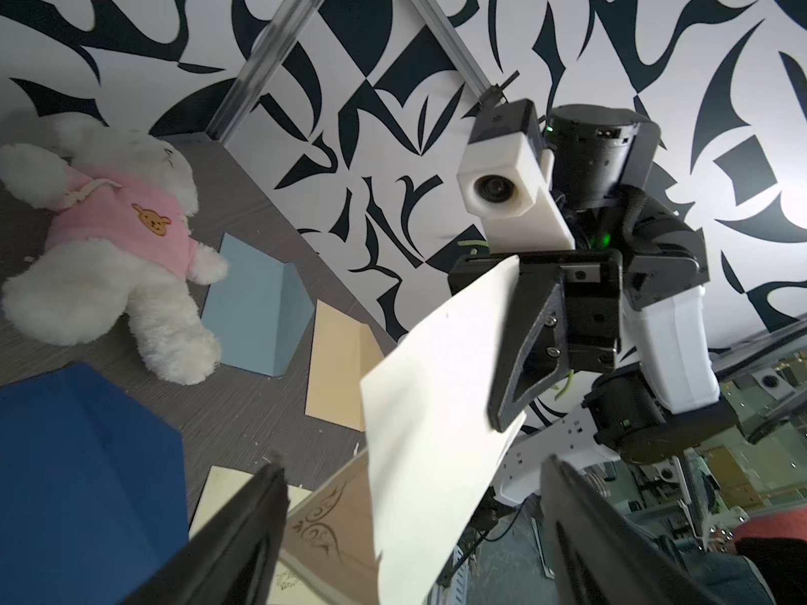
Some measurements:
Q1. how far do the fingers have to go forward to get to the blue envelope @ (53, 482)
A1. Roughly 12.7 centimetres.

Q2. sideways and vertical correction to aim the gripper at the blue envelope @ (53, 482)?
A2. Left by 30.5 centimetres / down by 17.9 centimetres.

